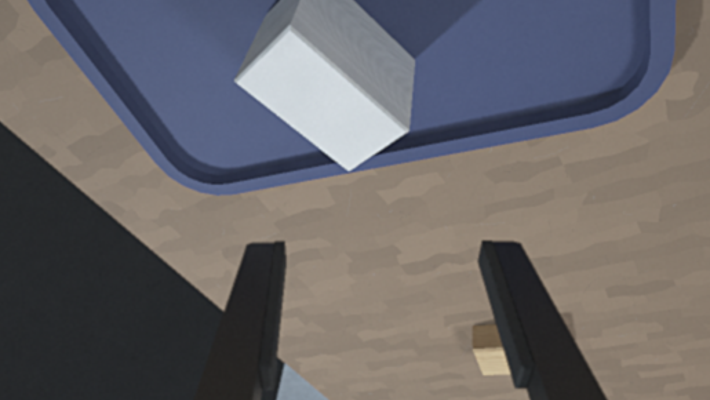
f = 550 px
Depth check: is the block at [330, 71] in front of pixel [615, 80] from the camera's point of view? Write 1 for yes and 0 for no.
1
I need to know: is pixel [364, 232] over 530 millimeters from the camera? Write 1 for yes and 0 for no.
0
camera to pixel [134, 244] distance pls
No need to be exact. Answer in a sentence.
That's 756 millimeters.
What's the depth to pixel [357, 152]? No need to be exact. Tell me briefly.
Somewhere near 206 millimeters.
